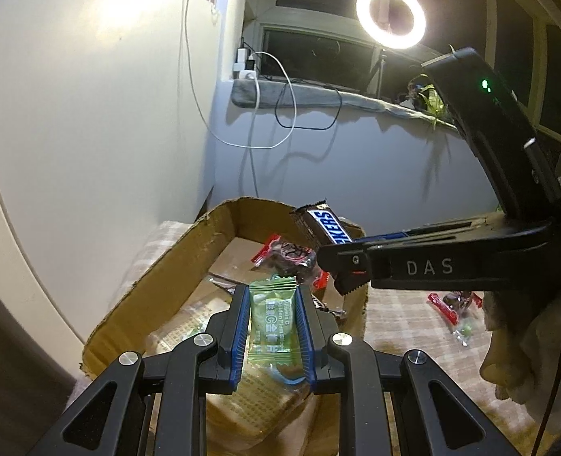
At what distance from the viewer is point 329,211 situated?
192 millimetres

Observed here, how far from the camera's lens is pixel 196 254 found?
0.25 meters

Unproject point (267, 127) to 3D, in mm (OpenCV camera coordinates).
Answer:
(-34, -280, 657)

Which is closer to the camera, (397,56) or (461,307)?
(461,307)

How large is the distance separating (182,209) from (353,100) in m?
0.53

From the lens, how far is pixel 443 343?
219mm

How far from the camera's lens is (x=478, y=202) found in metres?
0.77

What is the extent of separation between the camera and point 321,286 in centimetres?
25.1

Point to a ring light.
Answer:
(391, 15)

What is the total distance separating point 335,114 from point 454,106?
61.9 centimetres

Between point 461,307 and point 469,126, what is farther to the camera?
point 461,307

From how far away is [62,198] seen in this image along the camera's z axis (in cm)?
14.6

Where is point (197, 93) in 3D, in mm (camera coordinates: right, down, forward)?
(-173, -282, 447)

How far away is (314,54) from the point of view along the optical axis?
114.9 centimetres

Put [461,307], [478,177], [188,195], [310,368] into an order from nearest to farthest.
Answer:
[310,368]
[461,307]
[188,195]
[478,177]

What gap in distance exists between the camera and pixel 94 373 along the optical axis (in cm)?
11.0

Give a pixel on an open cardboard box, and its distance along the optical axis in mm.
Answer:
(143,283), 177 mm

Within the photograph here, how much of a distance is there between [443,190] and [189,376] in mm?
939

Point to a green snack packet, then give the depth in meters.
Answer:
(270, 323), 0.113 meters

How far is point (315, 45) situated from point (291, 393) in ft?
4.96
